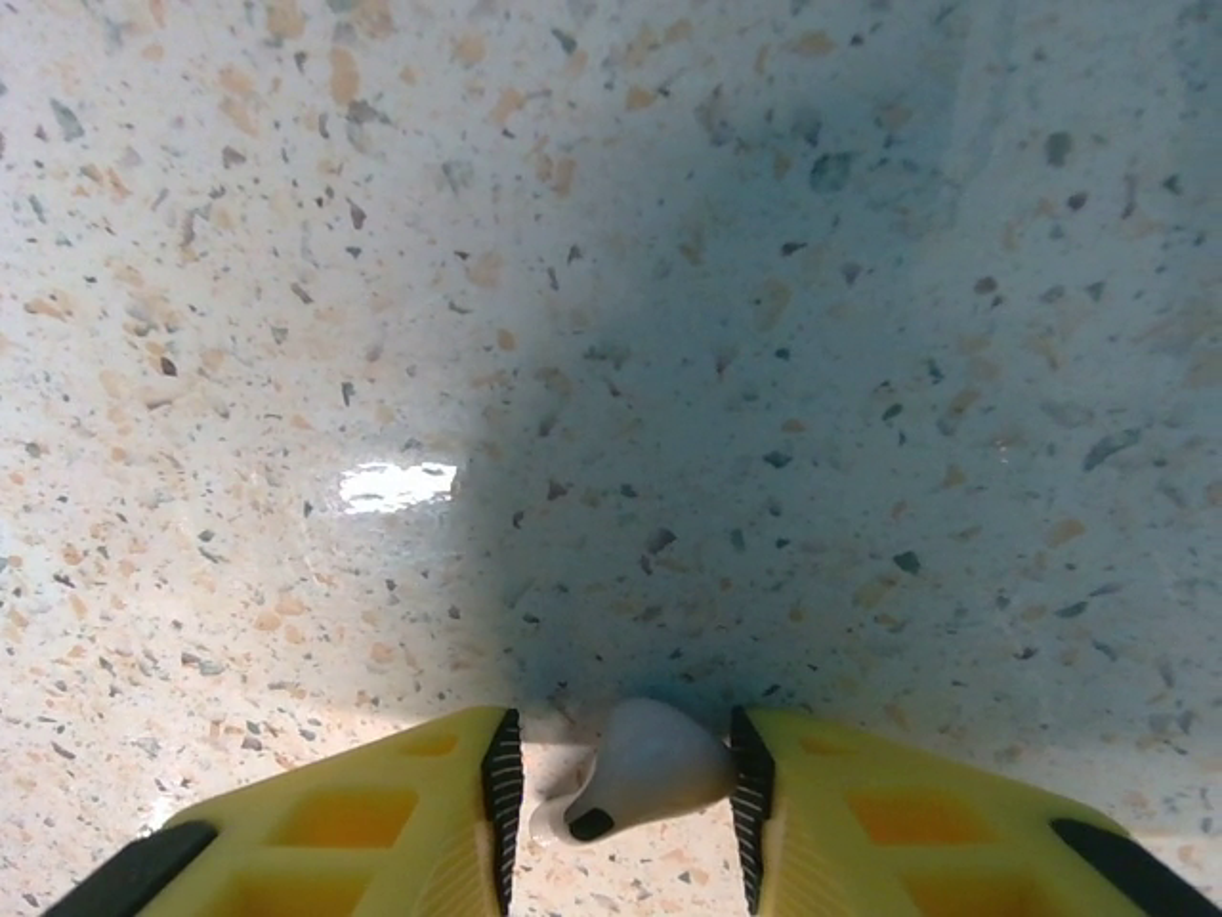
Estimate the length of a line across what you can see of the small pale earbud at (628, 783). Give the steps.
Physical size ≈ 1.2 cm
Edges: (609, 720), (640, 822)
Size in the image = √((640 - 609)² + (822 - 720)²) = 107 px
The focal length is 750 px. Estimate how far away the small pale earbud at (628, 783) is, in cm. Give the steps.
Depth = focal length × physical size / size in the image = 750 × 1.2 / 107 = 8.4 cm
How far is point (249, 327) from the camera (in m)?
0.080
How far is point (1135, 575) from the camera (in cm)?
7.4
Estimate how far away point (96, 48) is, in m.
0.071
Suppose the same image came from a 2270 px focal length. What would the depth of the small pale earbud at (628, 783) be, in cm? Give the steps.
Depth = focal length × physical size / size in the image = 2270 × 1.2 / 107 = 25.5 cm
